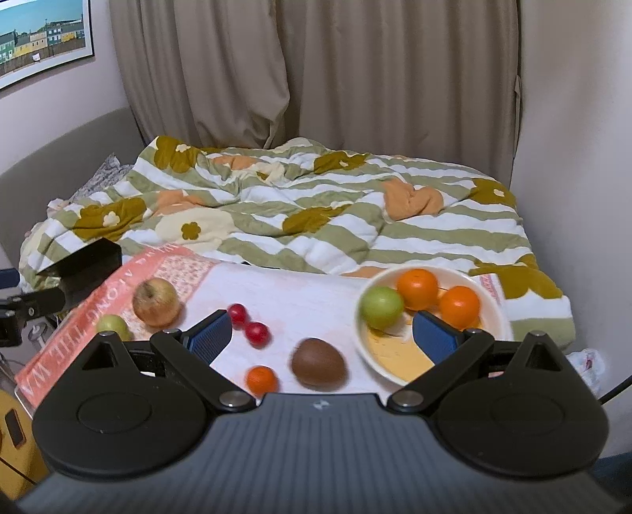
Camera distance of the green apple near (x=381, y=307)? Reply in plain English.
33.8 centimetres.
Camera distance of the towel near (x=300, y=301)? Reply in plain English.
41.5 centimetres.
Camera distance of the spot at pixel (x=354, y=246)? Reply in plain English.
76.7 centimetres.
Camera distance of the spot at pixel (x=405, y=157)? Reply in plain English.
129.8 centimetres.
